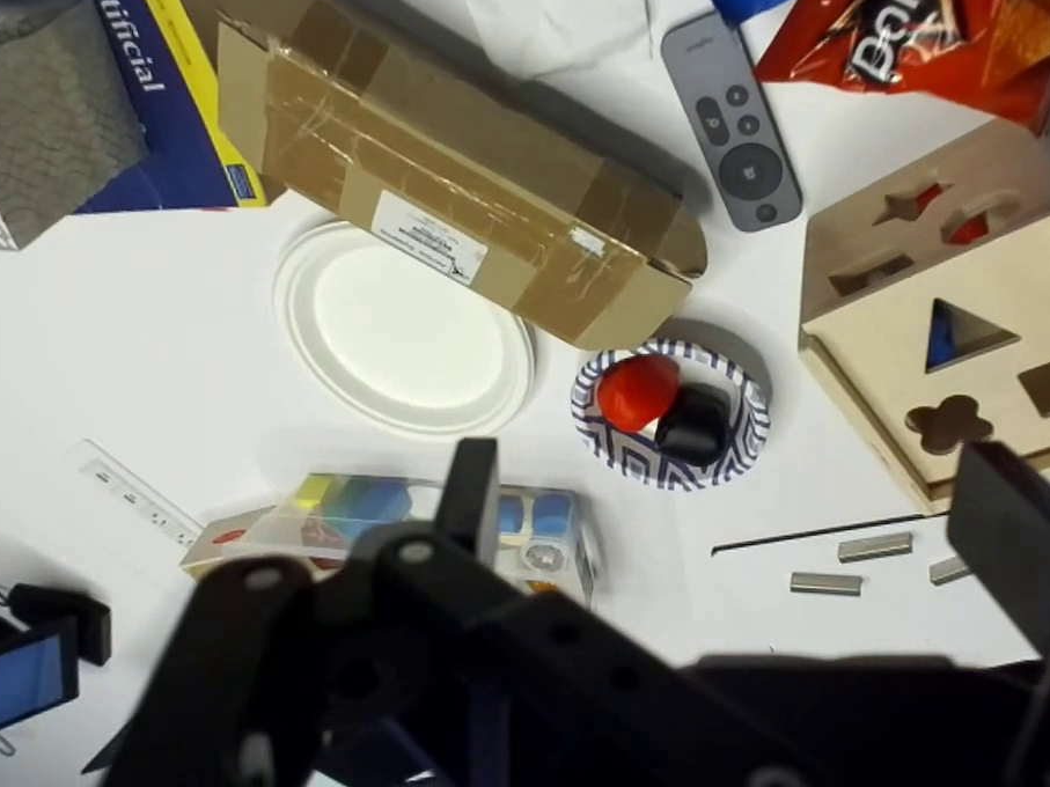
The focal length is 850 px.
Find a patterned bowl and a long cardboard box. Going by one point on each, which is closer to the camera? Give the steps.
Patterned bowl: at (615, 446), depth ≈ 68.4 cm
Long cardboard box: at (464, 162), depth ≈ 49.0 cm
Depths: 49.0 < 68.4
Closer to the camera: long cardboard box
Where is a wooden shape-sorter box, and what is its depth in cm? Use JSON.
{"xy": [985, 336], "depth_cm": 43.8}
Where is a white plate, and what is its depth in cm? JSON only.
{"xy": [406, 324], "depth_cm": 69.2}
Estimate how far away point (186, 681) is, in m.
0.09
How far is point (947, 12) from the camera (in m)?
0.38
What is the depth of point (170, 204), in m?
0.61
